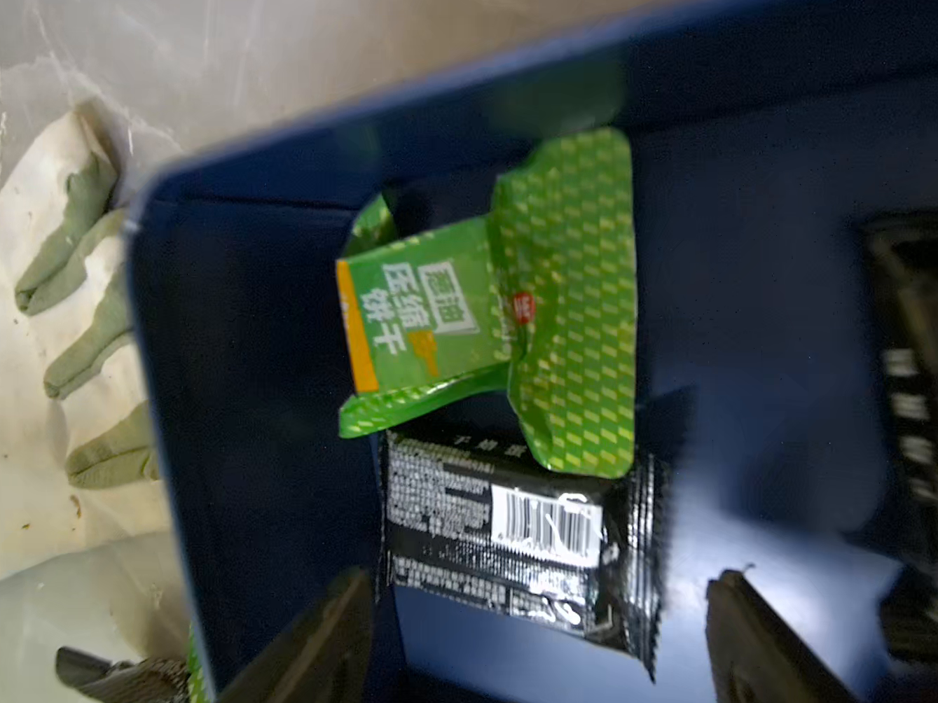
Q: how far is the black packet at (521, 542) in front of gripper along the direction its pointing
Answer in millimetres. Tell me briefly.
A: Approx. 19 millimeters.
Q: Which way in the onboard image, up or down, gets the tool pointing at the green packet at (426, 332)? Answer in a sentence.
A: Go up.
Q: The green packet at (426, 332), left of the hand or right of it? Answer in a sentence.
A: I'd say left.
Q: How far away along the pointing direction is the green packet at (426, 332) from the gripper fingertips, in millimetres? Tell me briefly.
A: Something like 34 millimeters.
